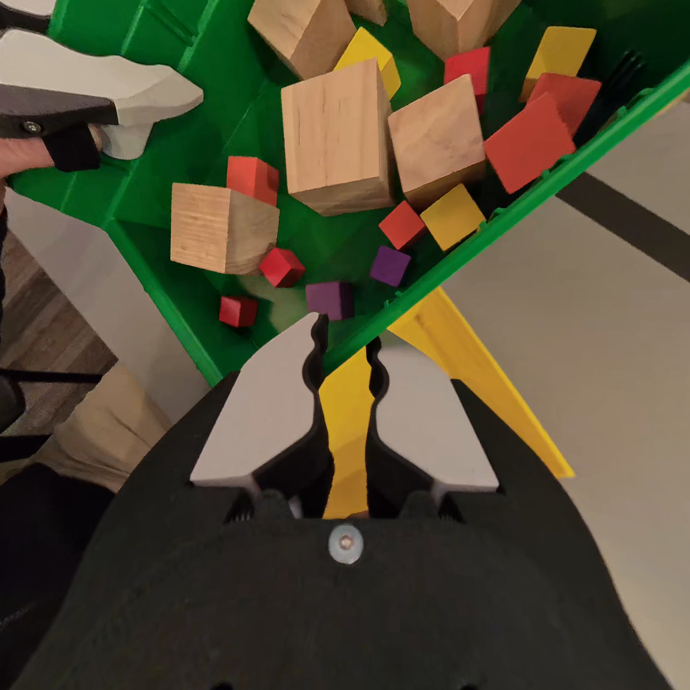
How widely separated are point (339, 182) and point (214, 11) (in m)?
0.12

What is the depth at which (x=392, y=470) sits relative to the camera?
69mm

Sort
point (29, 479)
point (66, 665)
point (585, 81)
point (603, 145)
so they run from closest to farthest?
point (66, 665) < point (603, 145) < point (585, 81) < point (29, 479)

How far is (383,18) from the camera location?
0.545ft

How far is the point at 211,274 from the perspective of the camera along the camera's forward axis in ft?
0.80

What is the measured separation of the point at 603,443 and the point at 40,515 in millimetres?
648

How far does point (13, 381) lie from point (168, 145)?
0.44 m

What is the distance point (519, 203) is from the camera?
9.2 cm

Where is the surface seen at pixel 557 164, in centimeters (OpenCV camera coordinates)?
(7.1, -6.0, 9.7)

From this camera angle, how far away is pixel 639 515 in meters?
0.31

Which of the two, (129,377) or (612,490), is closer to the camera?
(612,490)

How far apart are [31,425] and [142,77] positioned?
1.77 metres

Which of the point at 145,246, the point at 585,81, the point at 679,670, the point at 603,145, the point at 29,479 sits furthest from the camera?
the point at 29,479

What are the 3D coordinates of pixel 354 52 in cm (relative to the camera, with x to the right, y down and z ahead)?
(0.5, -15.9, 15.7)

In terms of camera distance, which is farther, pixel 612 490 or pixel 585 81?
pixel 612 490

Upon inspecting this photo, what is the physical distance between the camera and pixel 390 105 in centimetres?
17.2

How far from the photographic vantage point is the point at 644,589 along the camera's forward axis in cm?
30.0

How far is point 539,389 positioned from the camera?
0.34 meters

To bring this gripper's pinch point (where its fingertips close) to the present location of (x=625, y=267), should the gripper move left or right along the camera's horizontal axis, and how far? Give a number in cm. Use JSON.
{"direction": "right", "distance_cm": 33.4}

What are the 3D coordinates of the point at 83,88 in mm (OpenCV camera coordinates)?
(-127, -124, 140)

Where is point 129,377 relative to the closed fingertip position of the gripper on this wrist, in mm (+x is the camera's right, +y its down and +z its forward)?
(-345, 62, 319)

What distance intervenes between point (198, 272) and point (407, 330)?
0.25 m

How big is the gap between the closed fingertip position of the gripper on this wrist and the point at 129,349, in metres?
0.45

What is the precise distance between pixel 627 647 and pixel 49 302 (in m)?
1.95

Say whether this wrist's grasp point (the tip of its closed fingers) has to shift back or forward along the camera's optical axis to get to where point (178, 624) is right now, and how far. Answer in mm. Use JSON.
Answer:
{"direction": "back", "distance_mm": 103}

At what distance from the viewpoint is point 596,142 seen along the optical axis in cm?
8.3

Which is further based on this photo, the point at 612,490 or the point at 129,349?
the point at 129,349
